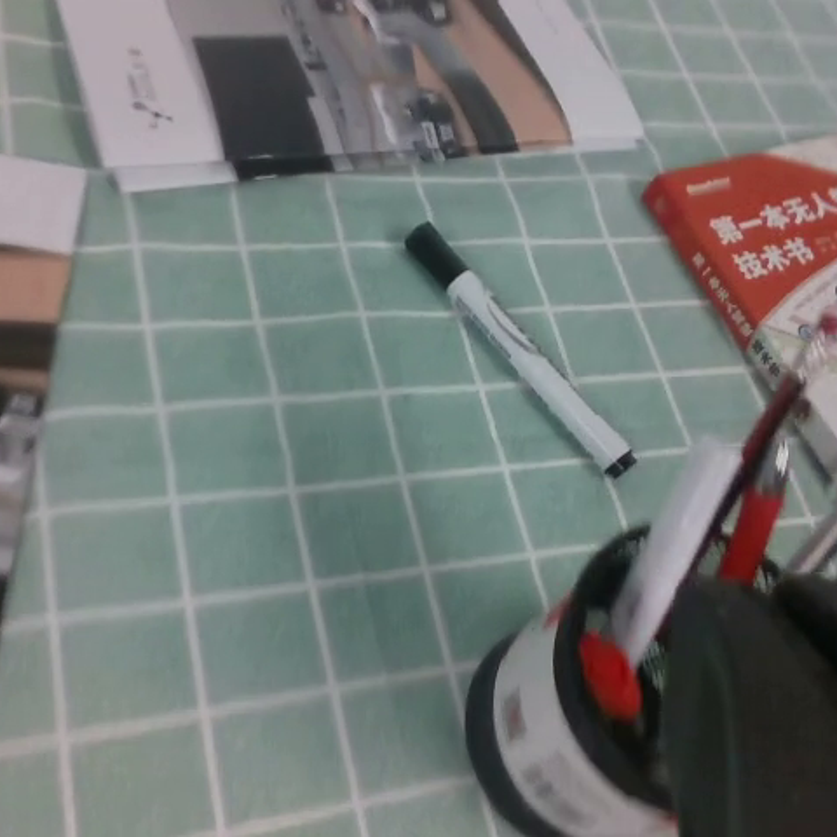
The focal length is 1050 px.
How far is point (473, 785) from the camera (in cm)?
38.8
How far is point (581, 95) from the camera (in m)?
0.583
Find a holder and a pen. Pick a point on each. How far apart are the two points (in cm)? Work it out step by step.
Holder: pixel (548, 734), depth ≈ 33.3 cm
Pen: pixel (520, 349), depth ≈ 48.4 cm
Offset in the image plane ≈ 13.4 cm
Depth offset = 48.4 - 33.3 = 15.1 cm
Total distance = sqrt(offset in the image plane^2 + depth offset^2) = sqrt(13.4^2 + 15.1^2) = 20.2 cm
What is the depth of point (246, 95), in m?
0.515
